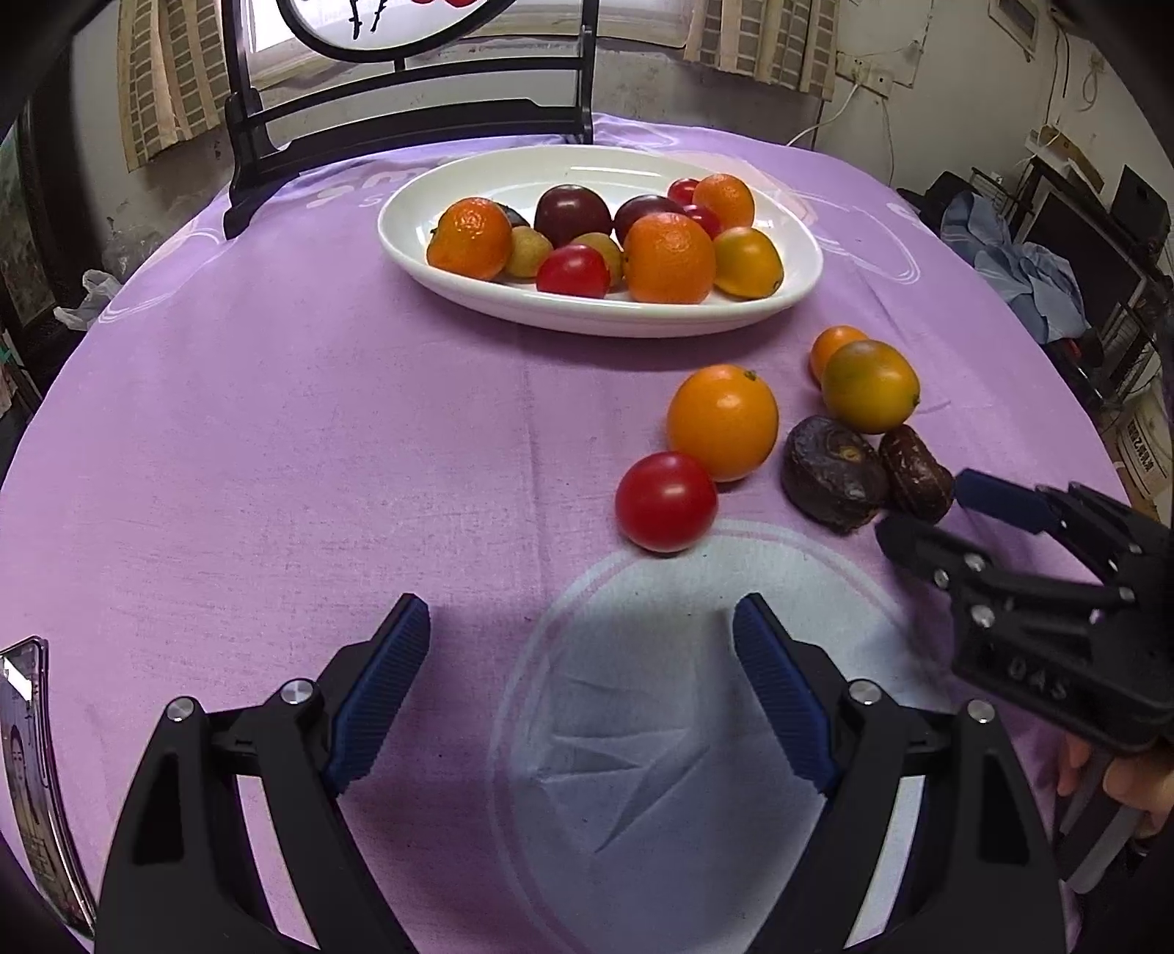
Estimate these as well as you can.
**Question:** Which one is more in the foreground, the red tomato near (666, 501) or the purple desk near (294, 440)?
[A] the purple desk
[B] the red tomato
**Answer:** [B] the red tomato

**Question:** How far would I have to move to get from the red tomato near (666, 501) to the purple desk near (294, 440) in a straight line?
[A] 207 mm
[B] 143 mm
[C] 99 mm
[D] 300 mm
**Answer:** [B] 143 mm

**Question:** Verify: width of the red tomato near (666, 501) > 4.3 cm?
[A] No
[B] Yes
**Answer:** [A] No

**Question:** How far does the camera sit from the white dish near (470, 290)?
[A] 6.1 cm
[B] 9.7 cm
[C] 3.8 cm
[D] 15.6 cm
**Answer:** [D] 15.6 cm

